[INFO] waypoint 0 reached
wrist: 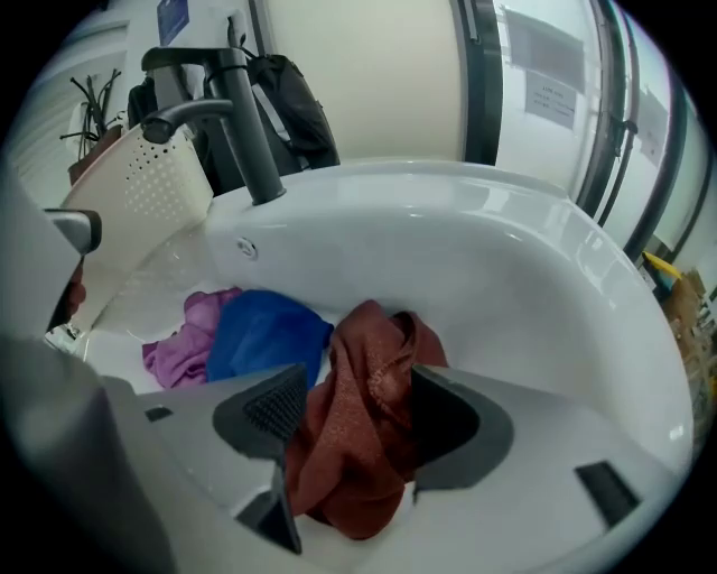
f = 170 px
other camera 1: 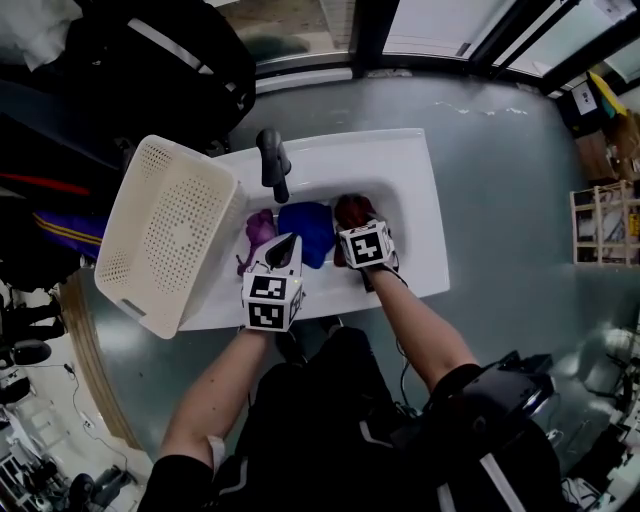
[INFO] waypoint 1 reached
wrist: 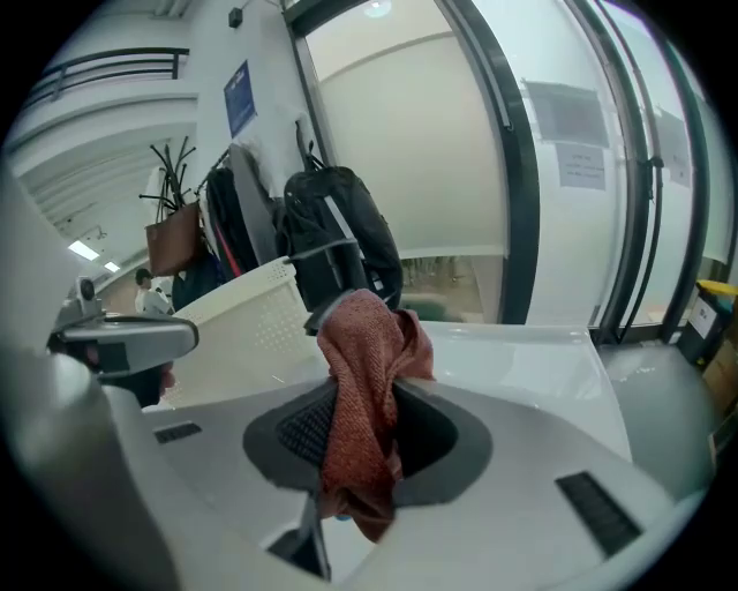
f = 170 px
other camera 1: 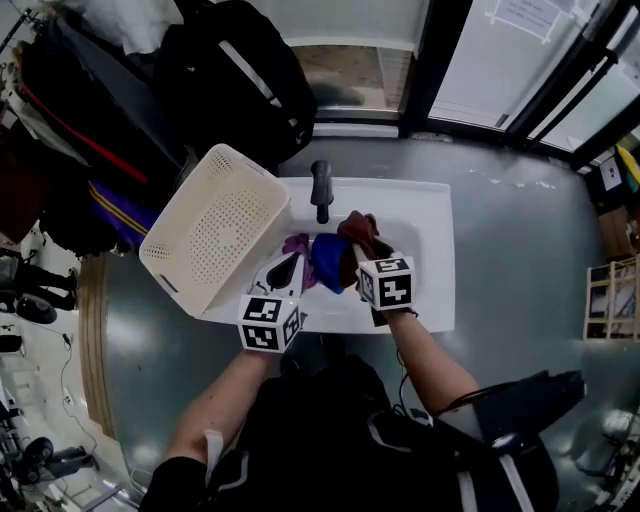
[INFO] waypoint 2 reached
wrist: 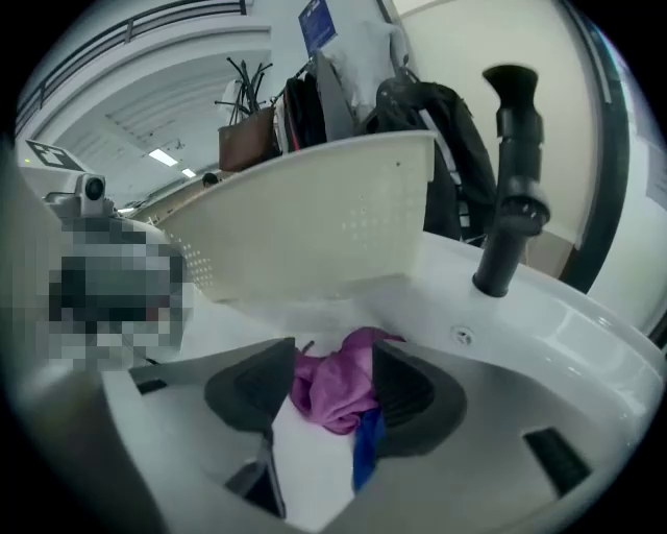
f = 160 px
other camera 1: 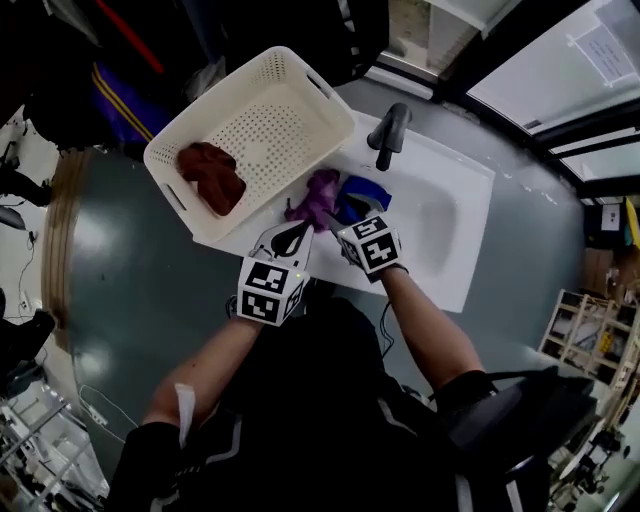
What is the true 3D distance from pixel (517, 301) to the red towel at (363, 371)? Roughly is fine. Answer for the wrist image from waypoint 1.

Approximately 44 inches.

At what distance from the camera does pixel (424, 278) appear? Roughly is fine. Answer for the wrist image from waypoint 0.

Estimated at 5 inches.

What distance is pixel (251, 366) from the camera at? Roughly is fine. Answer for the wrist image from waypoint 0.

Roughly 5 inches.

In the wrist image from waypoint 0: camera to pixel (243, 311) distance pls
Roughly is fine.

Close to 7 inches.

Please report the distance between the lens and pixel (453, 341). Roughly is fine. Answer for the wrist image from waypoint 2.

Roughly 6 inches.

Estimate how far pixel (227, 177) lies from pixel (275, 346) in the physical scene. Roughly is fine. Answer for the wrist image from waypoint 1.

roughly 29 inches

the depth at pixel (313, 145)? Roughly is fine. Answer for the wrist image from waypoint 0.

I'd say 14 inches.

